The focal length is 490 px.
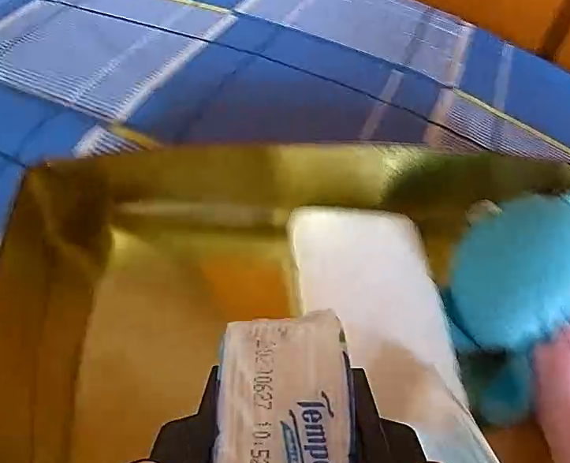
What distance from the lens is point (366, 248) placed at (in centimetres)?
20.1

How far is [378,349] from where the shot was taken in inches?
6.85

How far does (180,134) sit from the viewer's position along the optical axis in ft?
0.87

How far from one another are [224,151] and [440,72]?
0.697ft

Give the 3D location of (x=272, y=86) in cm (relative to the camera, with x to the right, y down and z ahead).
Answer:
(-0.8, -9.3, 30.1)

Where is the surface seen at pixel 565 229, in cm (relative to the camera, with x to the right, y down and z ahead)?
(11.1, -0.2, 16.9)

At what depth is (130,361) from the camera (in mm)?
186

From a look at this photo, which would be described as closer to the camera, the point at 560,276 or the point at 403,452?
the point at 403,452

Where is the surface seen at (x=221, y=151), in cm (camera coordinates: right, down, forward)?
(-2.6, -3.4, 20.0)

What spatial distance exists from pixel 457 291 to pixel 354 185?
67mm

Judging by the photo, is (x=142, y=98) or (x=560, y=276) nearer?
(x=560, y=276)

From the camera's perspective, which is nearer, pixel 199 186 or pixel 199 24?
pixel 199 186

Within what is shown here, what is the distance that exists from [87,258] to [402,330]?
0.14 metres

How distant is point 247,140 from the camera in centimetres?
26.9

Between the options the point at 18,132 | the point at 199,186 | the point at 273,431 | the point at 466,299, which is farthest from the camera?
the point at 18,132

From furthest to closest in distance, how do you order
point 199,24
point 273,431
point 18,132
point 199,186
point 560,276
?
1. point 199,24
2. point 18,132
3. point 199,186
4. point 560,276
5. point 273,431

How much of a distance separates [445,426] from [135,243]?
15.5 cm

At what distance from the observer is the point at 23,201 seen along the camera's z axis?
17.2cm

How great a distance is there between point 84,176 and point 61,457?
0.12 metres

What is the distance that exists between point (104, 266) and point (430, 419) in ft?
0.50

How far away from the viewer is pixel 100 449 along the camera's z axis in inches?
6.41

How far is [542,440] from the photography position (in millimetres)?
177

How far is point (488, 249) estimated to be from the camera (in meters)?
0.18
